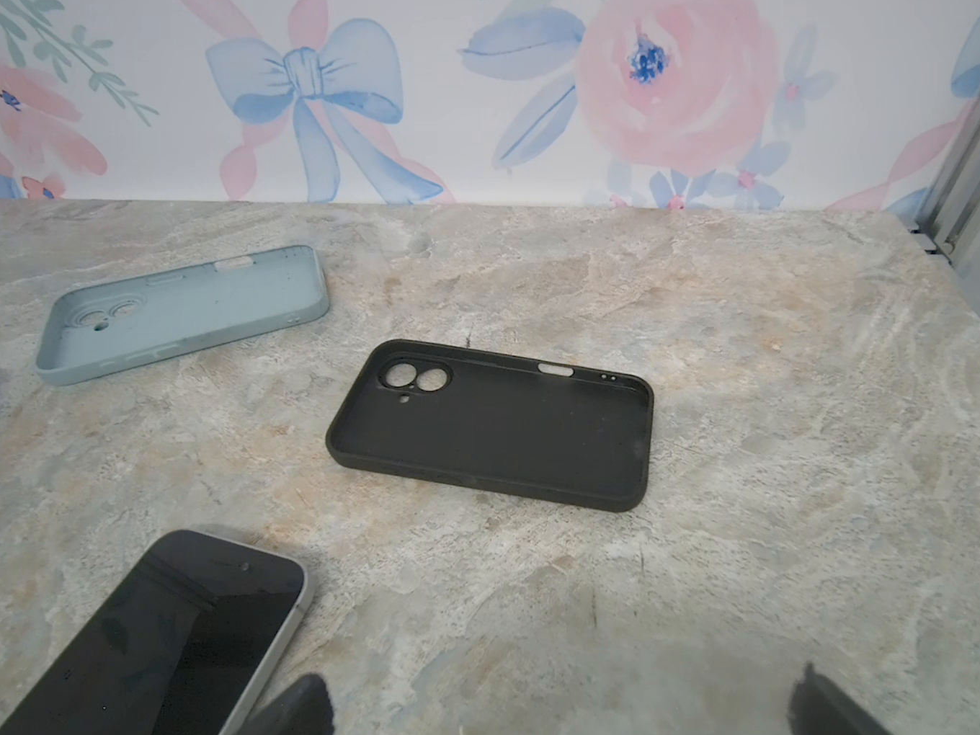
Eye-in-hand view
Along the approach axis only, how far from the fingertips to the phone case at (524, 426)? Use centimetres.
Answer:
15.0 cm
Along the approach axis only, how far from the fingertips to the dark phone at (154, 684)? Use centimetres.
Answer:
4.7 cm
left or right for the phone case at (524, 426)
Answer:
left
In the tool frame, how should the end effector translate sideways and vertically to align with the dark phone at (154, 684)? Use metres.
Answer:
left by 0.133 m, down by 0.057 m
